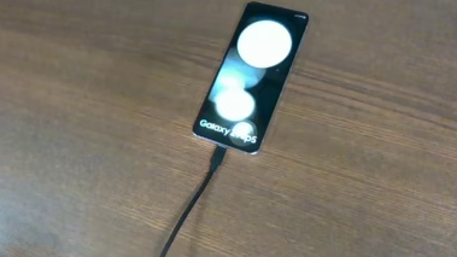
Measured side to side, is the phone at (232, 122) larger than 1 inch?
yes
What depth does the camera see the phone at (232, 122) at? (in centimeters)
39.5 centimeters
